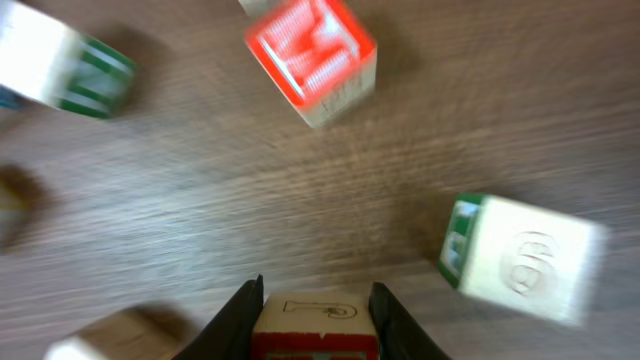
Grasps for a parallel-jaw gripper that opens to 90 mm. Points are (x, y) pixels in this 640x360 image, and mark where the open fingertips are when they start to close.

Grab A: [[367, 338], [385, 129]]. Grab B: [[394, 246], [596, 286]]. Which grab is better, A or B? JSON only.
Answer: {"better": "B", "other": "misses"}

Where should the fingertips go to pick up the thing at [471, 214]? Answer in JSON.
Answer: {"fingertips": [[471, 331], [519, 161]]}

